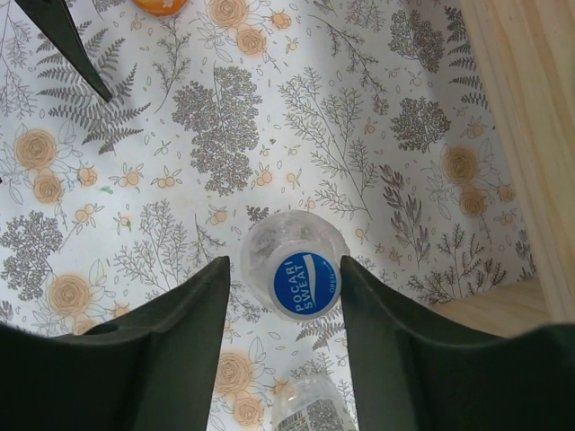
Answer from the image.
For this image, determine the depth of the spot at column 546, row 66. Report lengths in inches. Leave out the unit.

5.8

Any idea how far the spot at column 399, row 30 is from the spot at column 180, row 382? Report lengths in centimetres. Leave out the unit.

40.0

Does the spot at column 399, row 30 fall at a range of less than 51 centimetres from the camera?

yes

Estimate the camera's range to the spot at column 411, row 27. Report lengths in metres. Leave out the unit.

0.370

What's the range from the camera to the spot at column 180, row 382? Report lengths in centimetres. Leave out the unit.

8.1

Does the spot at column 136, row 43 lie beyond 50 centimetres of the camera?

no

